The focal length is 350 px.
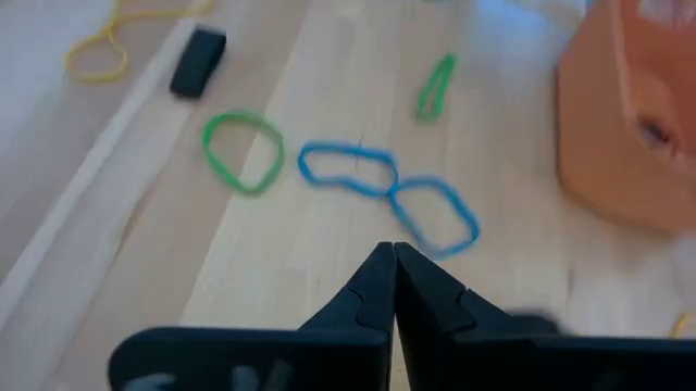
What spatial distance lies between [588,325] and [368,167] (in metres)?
0.178

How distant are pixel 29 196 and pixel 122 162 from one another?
50 mm

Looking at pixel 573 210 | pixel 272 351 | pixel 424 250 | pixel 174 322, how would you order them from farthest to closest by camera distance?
pixel 573 210, pixel 424 250, pixel 174 322, pixel 272 351

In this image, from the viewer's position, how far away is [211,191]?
222mm

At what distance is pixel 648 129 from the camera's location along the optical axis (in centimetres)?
29.6

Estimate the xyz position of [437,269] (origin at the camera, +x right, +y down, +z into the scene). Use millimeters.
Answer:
(21, 17, 85)

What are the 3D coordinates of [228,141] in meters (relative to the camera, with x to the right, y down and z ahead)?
(-0.084, -0.040, 0.241)

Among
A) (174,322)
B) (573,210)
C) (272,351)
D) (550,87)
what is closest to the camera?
(272,351)

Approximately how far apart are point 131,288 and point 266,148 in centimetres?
11.7

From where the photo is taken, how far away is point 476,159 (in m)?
0.272

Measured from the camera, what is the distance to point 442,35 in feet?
1.087

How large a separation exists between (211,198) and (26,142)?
0.118 meters

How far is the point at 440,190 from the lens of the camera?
253mm

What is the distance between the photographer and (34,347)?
171 millimetres

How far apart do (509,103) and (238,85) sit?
226 mm

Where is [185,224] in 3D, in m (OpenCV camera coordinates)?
(-0.099, 0.015, 0.210)

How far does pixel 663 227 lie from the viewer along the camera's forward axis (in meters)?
0.263

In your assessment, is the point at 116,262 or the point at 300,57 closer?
the point at 116,262

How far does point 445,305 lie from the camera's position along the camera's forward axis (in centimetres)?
6.7

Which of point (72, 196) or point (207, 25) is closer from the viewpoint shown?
point (72, 196)

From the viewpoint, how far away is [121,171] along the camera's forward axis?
0.715 feet

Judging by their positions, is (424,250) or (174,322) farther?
(424,250)

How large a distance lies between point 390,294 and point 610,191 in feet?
0.840
